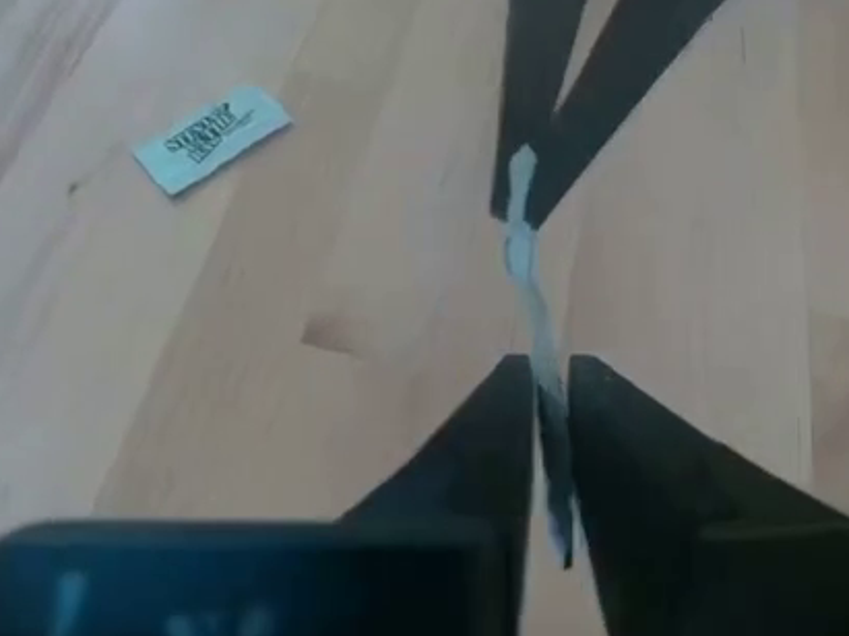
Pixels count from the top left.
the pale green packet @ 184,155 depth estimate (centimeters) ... 27.4
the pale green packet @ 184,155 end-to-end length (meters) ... 0.060
